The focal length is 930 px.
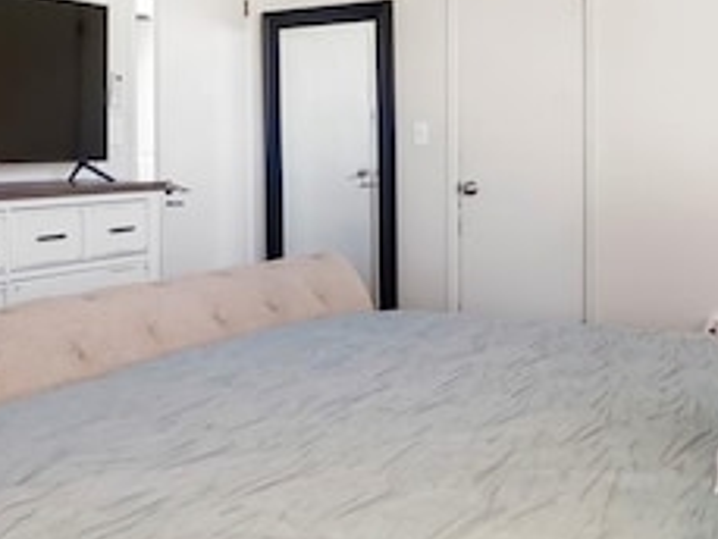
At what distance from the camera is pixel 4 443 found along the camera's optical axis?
1.47 metres

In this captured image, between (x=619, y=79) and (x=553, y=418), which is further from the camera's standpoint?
(x=619, y=79)

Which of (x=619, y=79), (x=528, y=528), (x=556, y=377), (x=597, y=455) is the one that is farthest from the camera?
(x=619, y=79)

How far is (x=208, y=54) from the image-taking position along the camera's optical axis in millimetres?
4922

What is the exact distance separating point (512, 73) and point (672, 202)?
993mm

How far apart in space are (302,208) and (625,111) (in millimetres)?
1884

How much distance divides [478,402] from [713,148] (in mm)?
2774

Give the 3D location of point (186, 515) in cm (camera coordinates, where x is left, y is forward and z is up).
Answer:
(21, 121, -29)

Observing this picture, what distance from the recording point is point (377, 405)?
5.57ft

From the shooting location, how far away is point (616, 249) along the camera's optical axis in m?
4.30

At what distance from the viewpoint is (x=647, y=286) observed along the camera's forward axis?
4.25 meters

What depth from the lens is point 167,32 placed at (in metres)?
4.67

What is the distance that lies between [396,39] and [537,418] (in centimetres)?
349

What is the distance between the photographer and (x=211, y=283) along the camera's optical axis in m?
2.36

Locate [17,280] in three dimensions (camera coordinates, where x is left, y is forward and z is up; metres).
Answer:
(1.27, 3.52, -0.02)

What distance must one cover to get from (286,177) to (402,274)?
88cm

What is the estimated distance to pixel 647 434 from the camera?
5.02 feet

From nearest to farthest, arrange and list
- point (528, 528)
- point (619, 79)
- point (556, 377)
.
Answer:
point (528, 528) → point (556, 377) → point (619, 79)

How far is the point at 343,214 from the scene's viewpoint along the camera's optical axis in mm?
5087

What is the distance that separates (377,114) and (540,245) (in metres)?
1.11

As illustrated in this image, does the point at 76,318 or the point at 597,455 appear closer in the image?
the point at 597,455

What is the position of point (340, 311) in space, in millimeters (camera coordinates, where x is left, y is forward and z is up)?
(49, 2653, -104)

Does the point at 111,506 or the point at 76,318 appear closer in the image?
the point at 111,506
